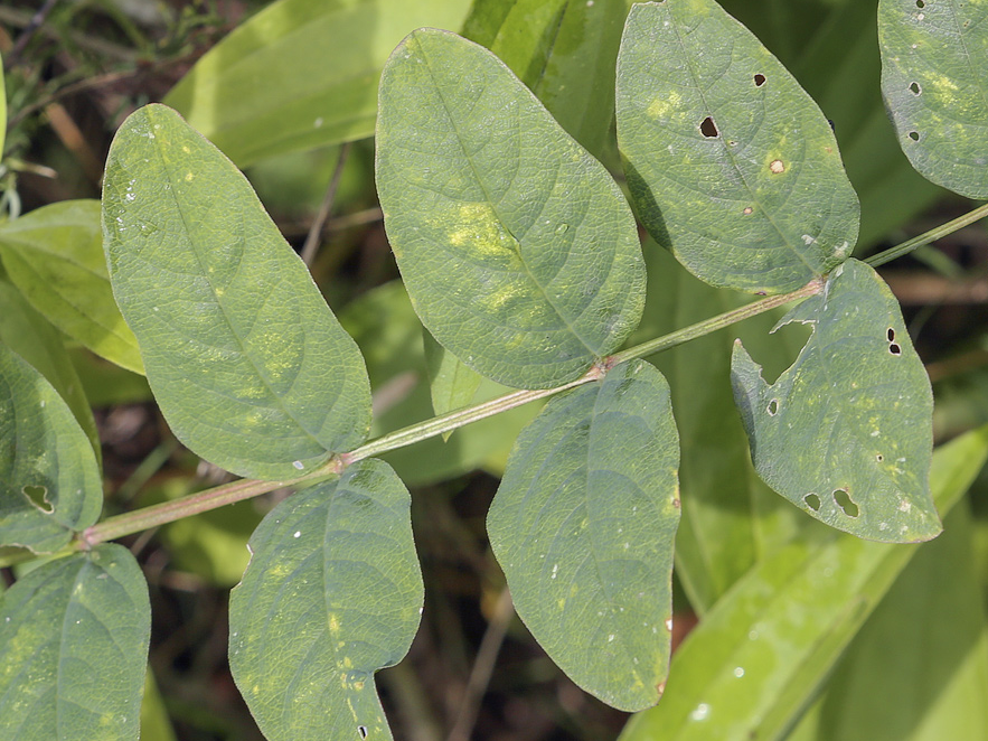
longest side of the green leaflet at (224, 306) ... 3.8cm
the green leaflet at (224, 306) real width ... 1.8cm
camera depth of the green leaflet at (224, 306) ... 15.2cm
camera-to-dark green leaf at (60, 723) distance ... 15.1cm
